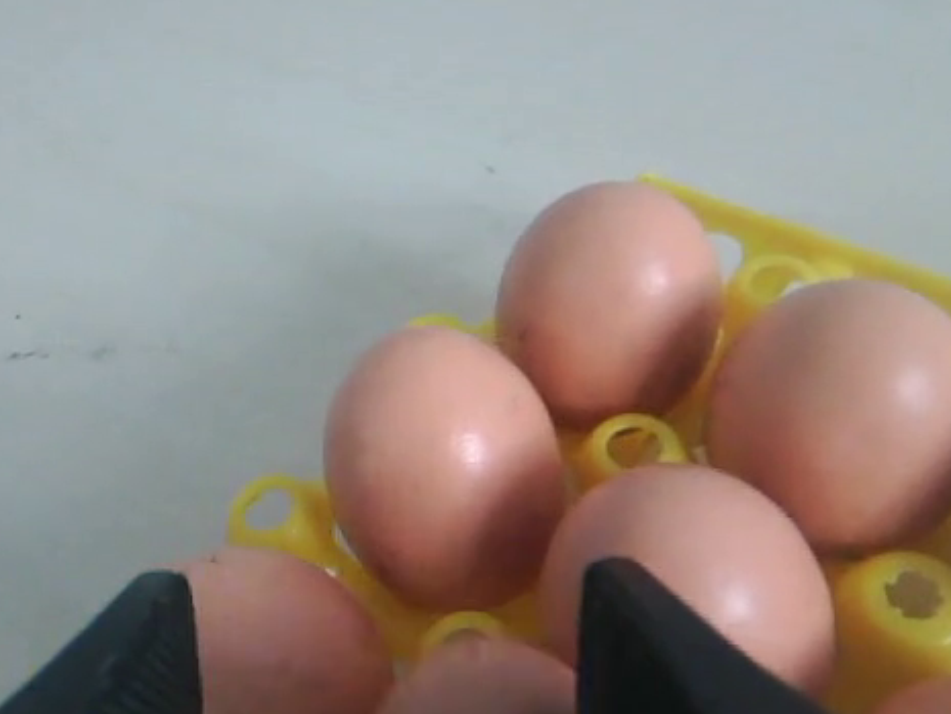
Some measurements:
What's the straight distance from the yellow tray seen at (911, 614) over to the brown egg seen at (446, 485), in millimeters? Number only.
71
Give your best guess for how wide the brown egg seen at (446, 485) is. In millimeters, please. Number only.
41
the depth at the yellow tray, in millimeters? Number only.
151
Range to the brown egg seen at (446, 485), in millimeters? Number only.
163
